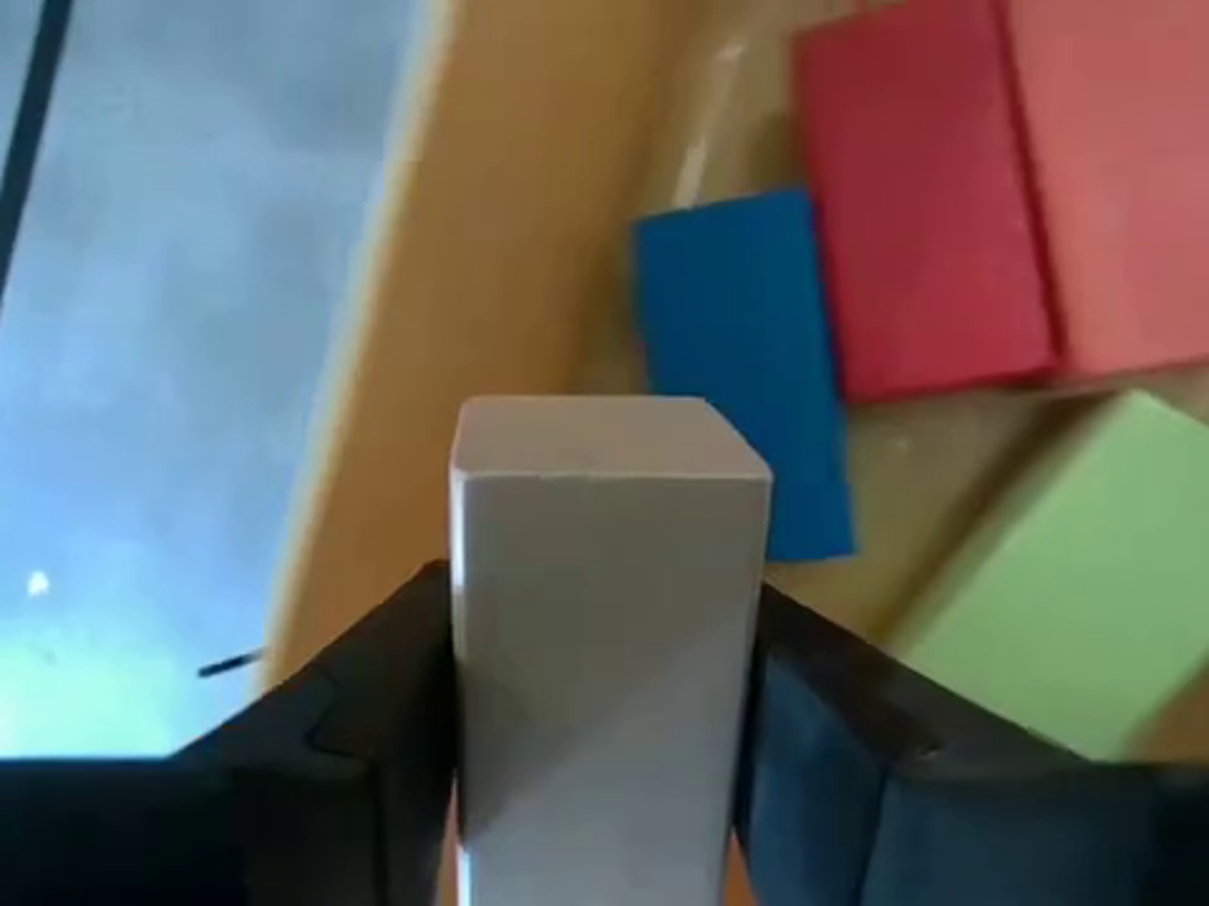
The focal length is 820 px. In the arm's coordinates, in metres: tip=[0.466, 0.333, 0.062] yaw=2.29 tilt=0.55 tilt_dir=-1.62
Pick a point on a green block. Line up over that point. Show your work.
Green block: pixel (1096, 592)
Where the gripper would land: (584, 602)
Offset right in the picture ≈ 0.063 m
Offset up in the picture ≈ 0.001 m
Picture right, in the arm's axes = (cos(yaw), sin(yaw)) = (cos(2.29), sin(2.29)) = (-0.659, 0.752)
Picture up, in the arm's axes = (-sin(yaw), cos(yaw)) = (-0.752, -0.659)
Move = offset right * picture right + offset up * picture up = 0.063 * (-0.659, 0.752) + 0.001 * (-0.752, -0.659) = (-0.042, 0.047) m
Goal = tip + move = (0.466, 0.333) + (-0.042, 0.047) = (0.424, 0.380) m
Length of the move = sqrt((-0.042)^2 + 0.047^2) = 0.063 m
Lined up to begin with (within 0.02 m)? 0.063 >= 0.02, so no
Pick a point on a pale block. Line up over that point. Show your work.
Pale block: pixel (605, 630)
Where the gripper would land: (584, 602)
Offset right in the picture ≈ 0.011 m
Offset up in the picture ≈ 0.002 m
Picture right, in the arm's axes = (cos(yaw), sin(yaw)) = (cos(2.29), sin(2.29)) = (-0.659, 0.752)
Picture up, in the arm's axes = (-sin(yaw), cos(yaw)) = (-0.752, -0.659)
Move = offset right * picture right + offset up * picture up = 0.011 * (-0.659, 0.752) + 0.002 * (-0.752, -0.659) = (-0.009, 0.007) m
Goal = tip + move = (0.466, 0.333) + (-0.009, 0.007) = (0.457, 0.340) m
Length of the move = sqrt((-0.009)^2 + 0.007^2) = 0.011 m
Lined up to begin with (within 0.02 m)? 0.011 < 0.02, so yes
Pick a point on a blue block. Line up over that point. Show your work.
Blue block: pixel (744, 353)
Where the gripper would land: (584, 602)
Offset right in the picture ≈ 0.017 m
Offset up in the picture ≈ 0.036 m
Picture right, in the arm's axes = (cos(yaw), sin(yaw)) = (cos(2.29), sin(2.29)) = (-0.659, 0.752)
Picture up, in the arm's axes = (-sin(yaw), cos(yaw)) = (-0.752, -0.659)
Move = offset right * picture right + offset up * picture up = 0.017 * (-0.659, 0.752) + 0.036 * (-0.752, -0.659) = (-0.038, -0.011) m
Goal = tip + move = (0.466, 0.333) + (-0.038, -0.011) = (0.428, 0.322) m
Length of the move = sqrt((-0.038)^2 + (-0.011)^2) = 0.040 m
Lined up to begin with (within 0.02 m)? 0.040 >= 0.02, so no
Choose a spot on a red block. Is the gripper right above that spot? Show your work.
Red block: pixel (920, 215)
Where the gripper would land: (584, 602)
Offset right in the picture ≈ 0.042 m
Offset up in the picture ≈ 0.055 m
Picture right, in the arm's axes = (cos(yaw), sin(yaw)) = (cos(2.29), sin(2.29)) = (-0.659, 0.752)
Picture up, in the arm's axes = (-sin(yaw), cos(yaw)) = (-0.752, -0.659)
Move = offset right * picture right + offset up * picture up = 0.042 * (-0.659, 0.752) + 0.055 * (-0.752, -0.659) = (-0.069, -0.005) m
Goal = tip + move = (0.466, 0.333) + (-0.069, -0.005) = (0.397, 0.328) m
Length of the move = sqrt((-0.069)^2 + (-0.005)^2) = 0.069 m
Lined up (within 0.02 m)? 0.069 >= 0.02, so no
